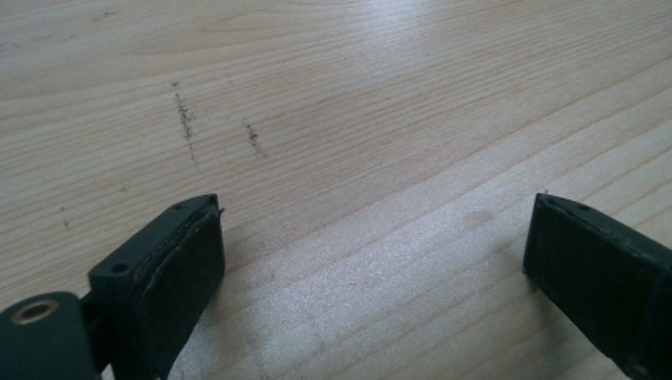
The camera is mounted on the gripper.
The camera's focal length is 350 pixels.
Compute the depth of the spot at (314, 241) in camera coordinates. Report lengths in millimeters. Looks like 103 mm.
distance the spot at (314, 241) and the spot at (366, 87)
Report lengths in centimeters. Looks like 6.4 cm.
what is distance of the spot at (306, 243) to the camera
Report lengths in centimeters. It's 10.3 cm away.
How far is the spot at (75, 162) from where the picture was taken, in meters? Roughly 0.117 m from the viewpoint.
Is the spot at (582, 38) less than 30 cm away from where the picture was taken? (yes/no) yes
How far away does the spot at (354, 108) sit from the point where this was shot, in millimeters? I'd say 126 mm.
